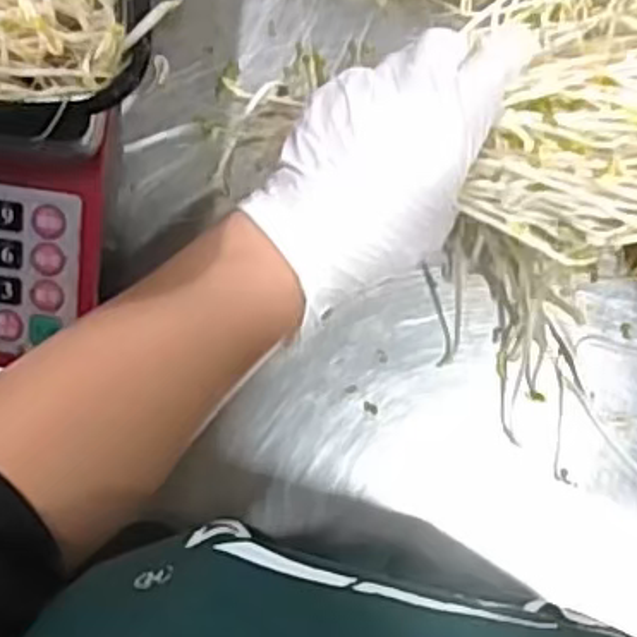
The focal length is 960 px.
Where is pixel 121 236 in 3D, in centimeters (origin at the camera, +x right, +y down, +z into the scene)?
(-9.8, -4.0, 46.9)

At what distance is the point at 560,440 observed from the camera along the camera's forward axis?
1.538ft

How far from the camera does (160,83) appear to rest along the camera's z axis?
480 millimetres

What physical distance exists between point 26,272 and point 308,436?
0.511 feet

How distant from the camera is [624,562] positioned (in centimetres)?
46.7

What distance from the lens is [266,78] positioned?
48.6cm

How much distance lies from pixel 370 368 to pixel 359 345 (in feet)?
0.04

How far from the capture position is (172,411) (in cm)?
36.1

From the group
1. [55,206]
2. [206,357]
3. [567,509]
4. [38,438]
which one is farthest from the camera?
[567,509]

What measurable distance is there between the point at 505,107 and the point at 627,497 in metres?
0.20

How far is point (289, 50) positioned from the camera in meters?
0.49

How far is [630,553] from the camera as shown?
467 millimetres

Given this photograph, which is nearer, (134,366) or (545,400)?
(134,366)

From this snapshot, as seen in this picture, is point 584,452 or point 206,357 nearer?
point 206,357

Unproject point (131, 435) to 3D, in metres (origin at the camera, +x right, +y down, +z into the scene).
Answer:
(-0.070, 0.044, 0.352)

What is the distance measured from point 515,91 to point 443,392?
153 mm

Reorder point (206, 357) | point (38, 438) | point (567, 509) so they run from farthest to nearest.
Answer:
point (567, 509)
point (206, 357)
point (38, 438)

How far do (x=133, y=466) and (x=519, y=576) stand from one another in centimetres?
20.7

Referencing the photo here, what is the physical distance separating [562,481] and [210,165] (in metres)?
0.23

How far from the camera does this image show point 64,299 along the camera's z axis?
1.365 feet

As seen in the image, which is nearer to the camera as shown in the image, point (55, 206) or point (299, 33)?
point (55, 206)

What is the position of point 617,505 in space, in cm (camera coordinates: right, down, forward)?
(14.4, 9.1, 46.8)

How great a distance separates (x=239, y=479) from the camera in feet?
1.52
